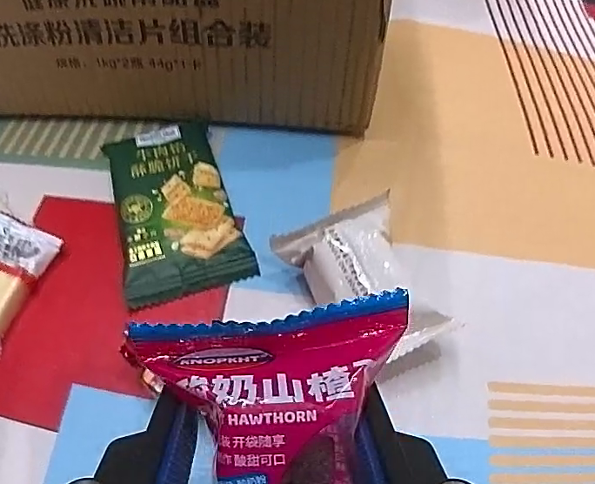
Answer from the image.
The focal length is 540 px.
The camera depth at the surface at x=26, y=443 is six inches.
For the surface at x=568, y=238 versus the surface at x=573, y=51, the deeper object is the surface at x=573, y=51.
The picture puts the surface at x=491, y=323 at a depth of eight inches.
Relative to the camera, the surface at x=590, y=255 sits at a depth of nine inches.
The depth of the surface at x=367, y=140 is ten inches.
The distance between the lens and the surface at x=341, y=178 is ten inches.
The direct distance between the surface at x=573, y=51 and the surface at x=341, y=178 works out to nine inches.
